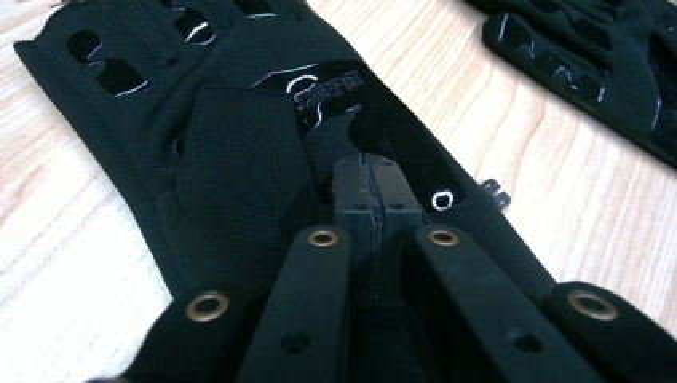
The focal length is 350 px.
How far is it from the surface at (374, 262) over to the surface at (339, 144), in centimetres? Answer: Roughly 3.8 centimetres in a straight line.
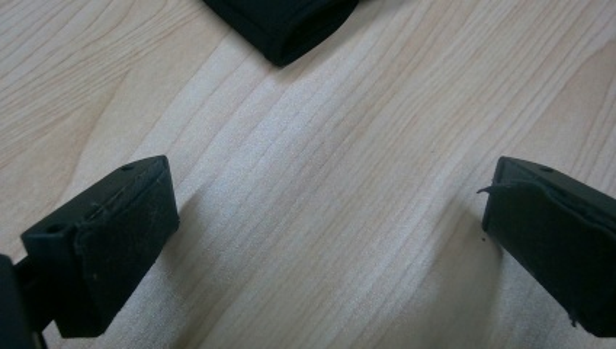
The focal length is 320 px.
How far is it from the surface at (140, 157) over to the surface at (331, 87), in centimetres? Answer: Roughly 7.0 centimetres in a straight line.
